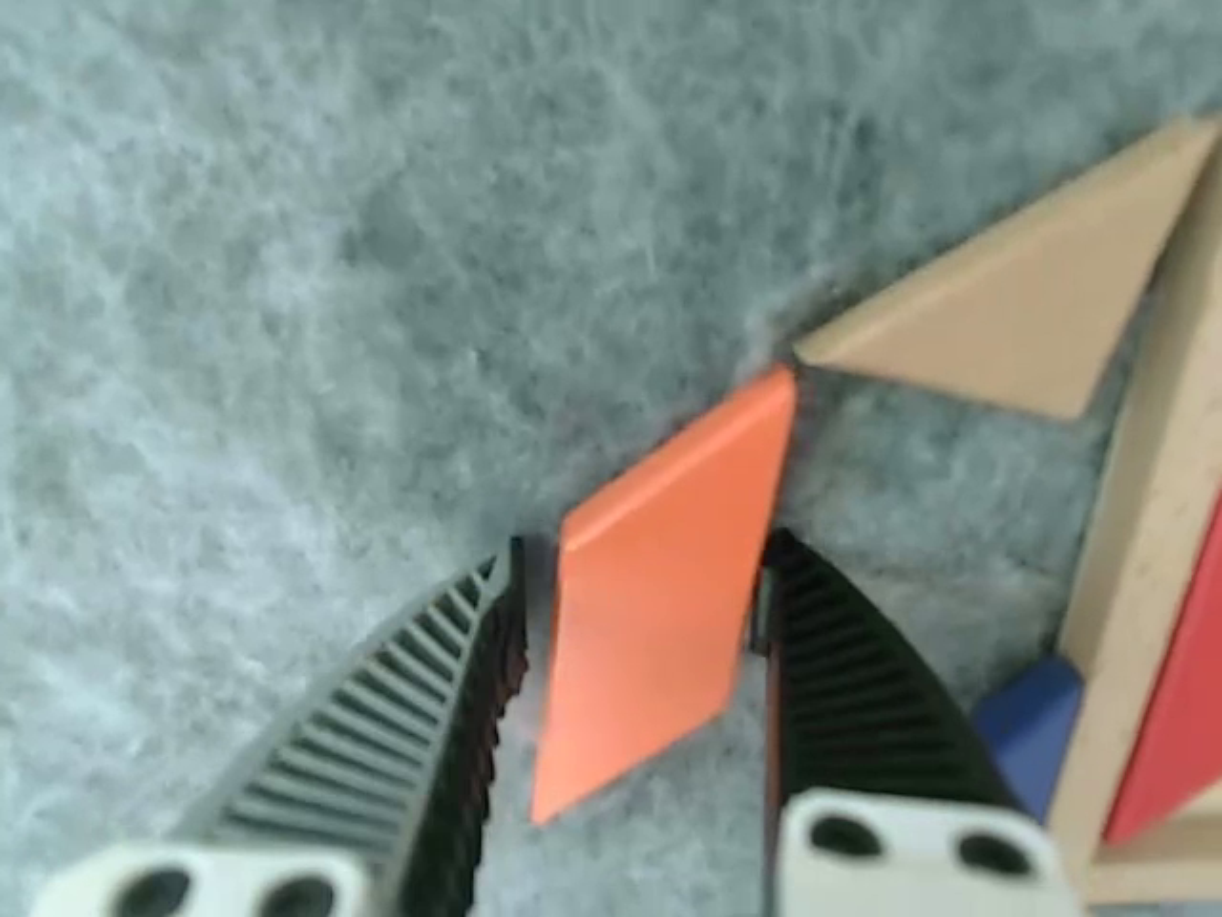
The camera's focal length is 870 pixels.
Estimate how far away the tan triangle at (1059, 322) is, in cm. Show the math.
Actual size: about 2.1 cm
Endpoints: (1001, 222), (1095, 384)
Size in the image = sqrt((1095 - 1001)^2 + (384 - 222)^2) = 187 px
Depth = focal length * actual size / size in the image = 870 * 2.1 / 187 = 9.8 cm
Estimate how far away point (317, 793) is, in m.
0.081
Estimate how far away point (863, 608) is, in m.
0.099
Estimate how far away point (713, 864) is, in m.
0.138
